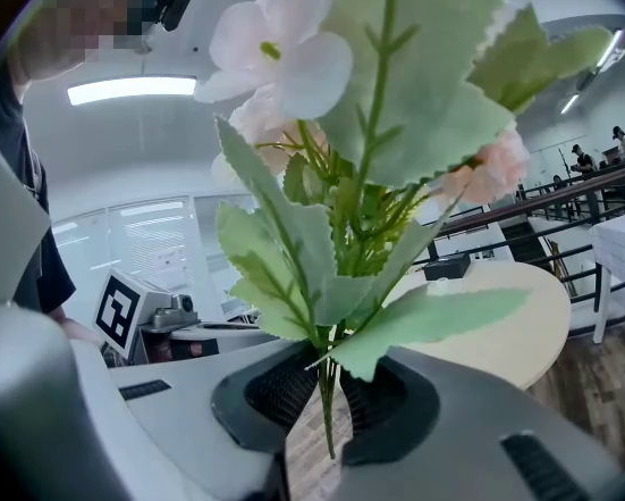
Prompt: Depth of point (441, 265) from the viewer, in millimetres? Answer in JSON.
Response: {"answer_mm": 723}

Prompt: How far off is point (431, 256) from whoever took this picture, in millimetres? Answer in JSON.
Response: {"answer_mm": 1157}

Prompt: Would you say point (214, 349) or point (470, 359) is farther from the camera? Answer in JSON.
Response: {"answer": "point (470, 359)"}

Prompt: Depth of point (467, 283) from the viewer, in millimetres? Answer in JSON.
Response: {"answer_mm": 569}

Prompt: distance from point (214, 349) to point (441, 265), in millimetres? Answer in JSON.
Response: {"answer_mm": 946}

